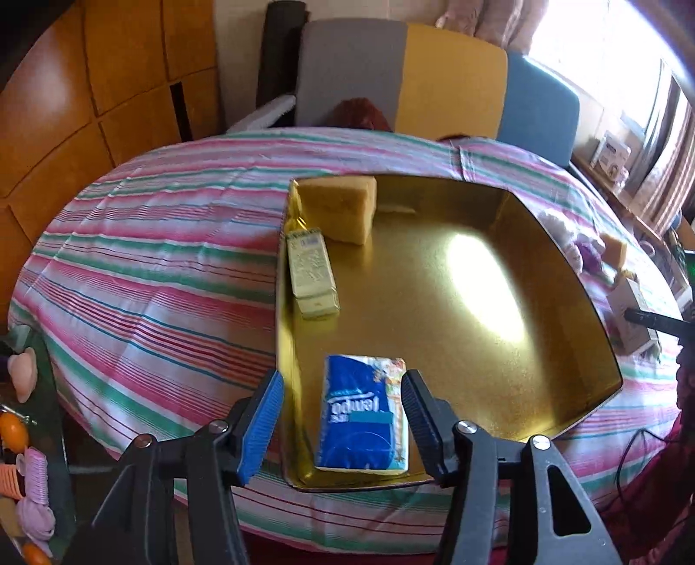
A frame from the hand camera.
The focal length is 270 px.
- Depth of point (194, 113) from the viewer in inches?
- About 31.2 inches.
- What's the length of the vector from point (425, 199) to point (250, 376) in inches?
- roughly 10.4 inches
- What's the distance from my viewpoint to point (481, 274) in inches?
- Roughly 9.9 inches.
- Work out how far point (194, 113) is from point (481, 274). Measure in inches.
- I get 48.0 inches.
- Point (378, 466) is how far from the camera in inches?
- Roughly 5.0 inches.
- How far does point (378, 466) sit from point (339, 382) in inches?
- Just about 2.2 inches.
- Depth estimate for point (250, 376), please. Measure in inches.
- I'd estimate 7.3 inches.
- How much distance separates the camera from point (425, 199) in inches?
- Its depth is about 11.4 inches.
